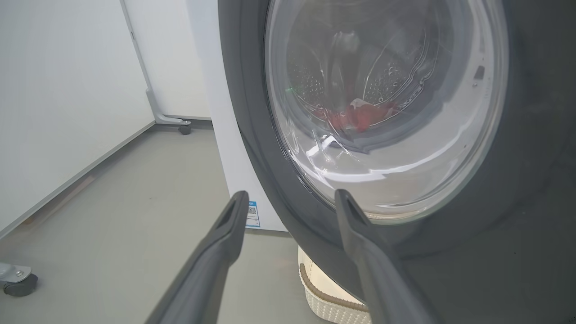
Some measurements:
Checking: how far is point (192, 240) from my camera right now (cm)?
55.4
